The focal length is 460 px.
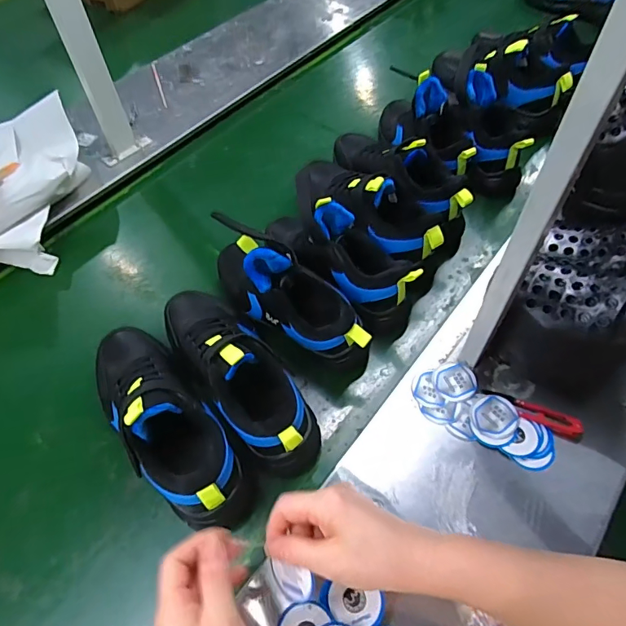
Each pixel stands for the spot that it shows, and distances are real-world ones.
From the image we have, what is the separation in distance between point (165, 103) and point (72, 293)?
16.92 inches

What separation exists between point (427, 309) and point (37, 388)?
52.7 centimetres

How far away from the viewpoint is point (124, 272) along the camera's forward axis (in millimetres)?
690

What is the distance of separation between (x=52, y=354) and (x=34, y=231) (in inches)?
7.29

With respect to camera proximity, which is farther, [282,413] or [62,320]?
[62,320]

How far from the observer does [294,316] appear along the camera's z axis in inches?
20.94

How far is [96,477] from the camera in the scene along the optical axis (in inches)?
20.23

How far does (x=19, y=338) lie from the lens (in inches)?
25.08

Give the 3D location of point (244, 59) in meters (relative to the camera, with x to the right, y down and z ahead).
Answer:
(-0.142, -0.527, 0.952)

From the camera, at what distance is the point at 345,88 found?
0.917m

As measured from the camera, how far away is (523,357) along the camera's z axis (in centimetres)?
54.5

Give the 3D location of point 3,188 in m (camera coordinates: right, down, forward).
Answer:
(-0.436, -0.175, 0.645)

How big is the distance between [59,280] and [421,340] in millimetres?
534

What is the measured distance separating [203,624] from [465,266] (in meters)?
0.548

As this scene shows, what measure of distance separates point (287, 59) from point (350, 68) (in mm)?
134

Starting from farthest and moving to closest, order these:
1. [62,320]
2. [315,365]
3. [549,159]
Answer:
[62,320] > [315,365] > [549,159]

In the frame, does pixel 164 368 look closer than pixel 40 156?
Yes

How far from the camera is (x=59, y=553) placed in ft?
1.550

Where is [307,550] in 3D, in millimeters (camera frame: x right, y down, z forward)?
(-4, 174, 334)

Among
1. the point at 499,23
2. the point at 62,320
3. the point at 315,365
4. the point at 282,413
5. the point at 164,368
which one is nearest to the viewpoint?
the point at 282,413

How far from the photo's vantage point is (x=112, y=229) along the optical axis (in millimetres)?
741

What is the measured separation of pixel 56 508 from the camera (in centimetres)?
49.8

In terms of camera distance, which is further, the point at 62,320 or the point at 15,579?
the point at 62,320
